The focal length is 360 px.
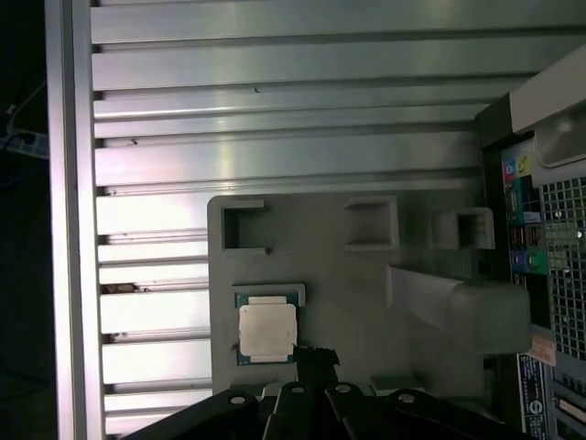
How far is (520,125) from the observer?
239mm

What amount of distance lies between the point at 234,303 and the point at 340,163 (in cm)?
13.9

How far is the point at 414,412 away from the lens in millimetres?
106

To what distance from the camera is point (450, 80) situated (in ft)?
0.997

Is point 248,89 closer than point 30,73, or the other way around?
point 248,89

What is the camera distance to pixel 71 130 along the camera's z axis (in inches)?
11.63

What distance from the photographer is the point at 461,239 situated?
28.6 cm

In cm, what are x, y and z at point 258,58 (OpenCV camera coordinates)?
(-2.7, -13.9, 30.0)

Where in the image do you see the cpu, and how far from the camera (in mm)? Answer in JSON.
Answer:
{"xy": [266, 328], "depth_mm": 271}

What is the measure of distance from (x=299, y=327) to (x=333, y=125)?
16.6 cm

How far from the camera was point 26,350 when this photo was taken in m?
1.066

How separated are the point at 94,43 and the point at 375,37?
0.770ft

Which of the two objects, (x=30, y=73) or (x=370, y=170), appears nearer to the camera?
(x=370, y=170)

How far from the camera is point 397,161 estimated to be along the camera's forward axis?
299 millimetres

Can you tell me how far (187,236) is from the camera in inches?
11.57

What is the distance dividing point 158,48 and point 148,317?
22.1 cm

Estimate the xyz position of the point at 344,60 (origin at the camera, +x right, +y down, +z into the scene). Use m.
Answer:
(0.044, -0.137, 0.302)

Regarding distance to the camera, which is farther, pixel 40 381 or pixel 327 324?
pixel 40 381
